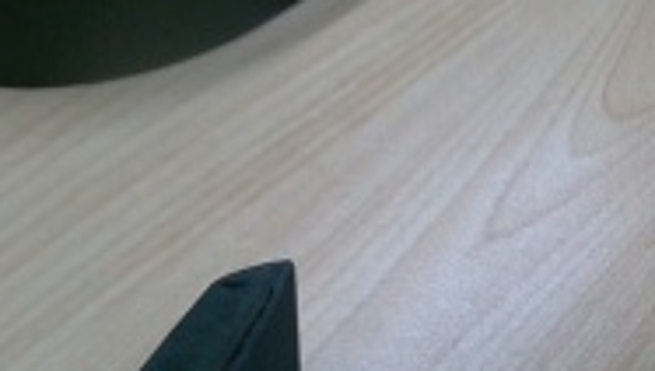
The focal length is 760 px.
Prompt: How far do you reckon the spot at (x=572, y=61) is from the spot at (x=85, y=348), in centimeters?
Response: 13.1 cm

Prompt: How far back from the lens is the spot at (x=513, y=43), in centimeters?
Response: 19.7 cm

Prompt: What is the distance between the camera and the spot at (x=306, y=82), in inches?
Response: 7.8 in

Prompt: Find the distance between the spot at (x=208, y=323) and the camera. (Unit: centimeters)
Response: 8.4 cm

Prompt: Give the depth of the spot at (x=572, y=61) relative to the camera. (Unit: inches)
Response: 7.5 in

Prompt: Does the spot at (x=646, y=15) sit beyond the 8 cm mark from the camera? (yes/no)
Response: Yes

